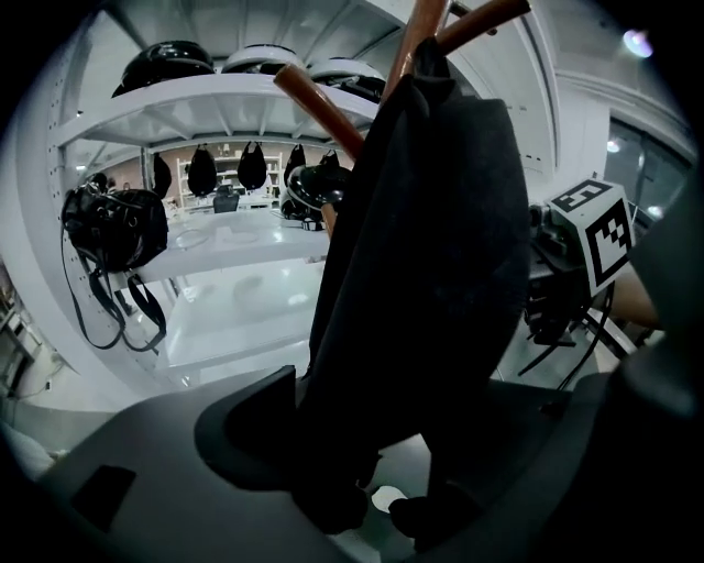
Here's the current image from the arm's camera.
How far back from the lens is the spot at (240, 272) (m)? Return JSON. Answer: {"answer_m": 1.031}
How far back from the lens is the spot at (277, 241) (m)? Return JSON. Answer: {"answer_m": 0.467}
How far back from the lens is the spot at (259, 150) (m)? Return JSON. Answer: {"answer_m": 0.679}
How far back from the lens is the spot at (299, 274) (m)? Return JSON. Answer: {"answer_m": 1.112}
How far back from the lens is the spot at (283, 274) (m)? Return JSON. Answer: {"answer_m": 1.082}
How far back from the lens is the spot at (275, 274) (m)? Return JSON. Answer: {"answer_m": 1.068}
